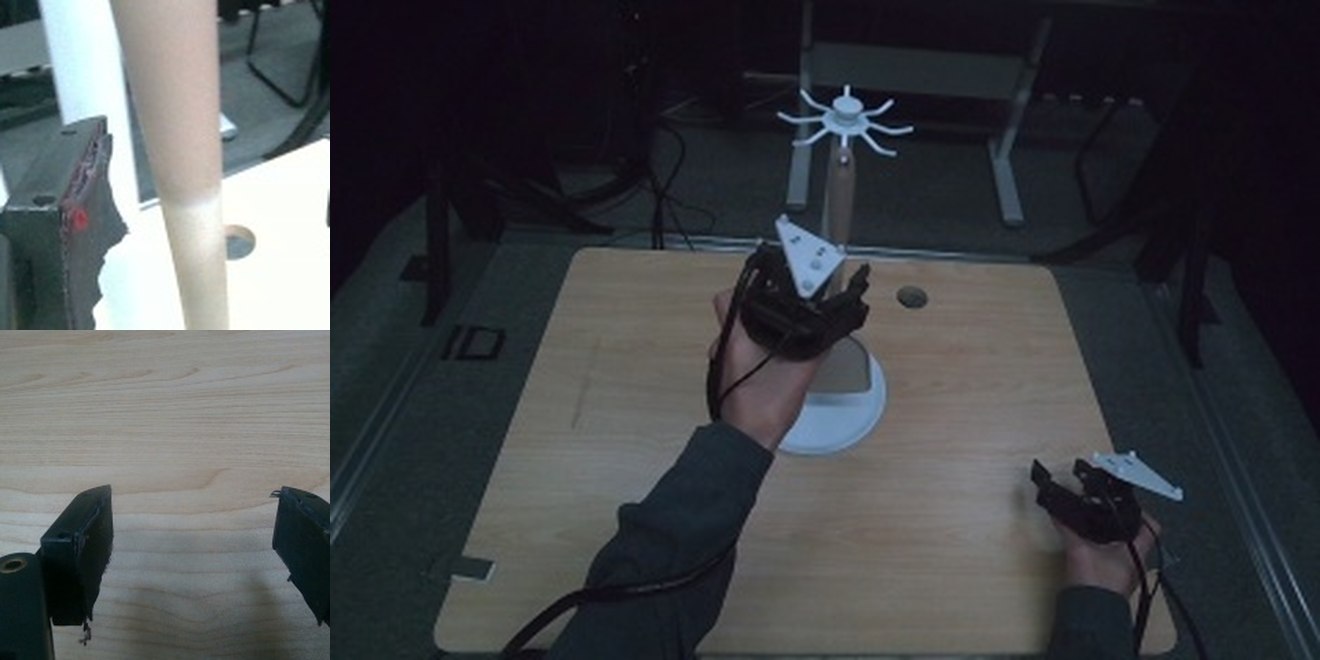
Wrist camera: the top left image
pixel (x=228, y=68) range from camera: 2079 millimetres
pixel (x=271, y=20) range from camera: 2447 millimetres
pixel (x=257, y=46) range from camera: 2225 millimetres
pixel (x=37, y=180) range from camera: 82 millimetres
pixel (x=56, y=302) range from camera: 78 millimetres
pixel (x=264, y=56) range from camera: 2152 millimetres
